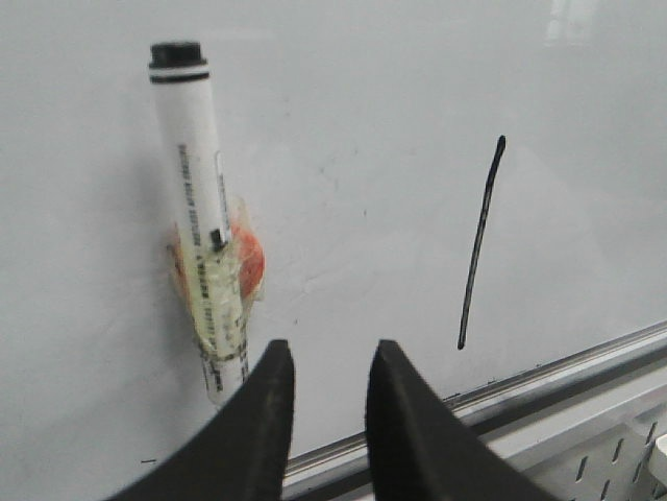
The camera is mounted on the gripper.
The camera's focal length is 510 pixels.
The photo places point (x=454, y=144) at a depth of 21.0 cm.
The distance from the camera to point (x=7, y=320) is 15.5 cm.
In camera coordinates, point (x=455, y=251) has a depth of 23.1 cm.
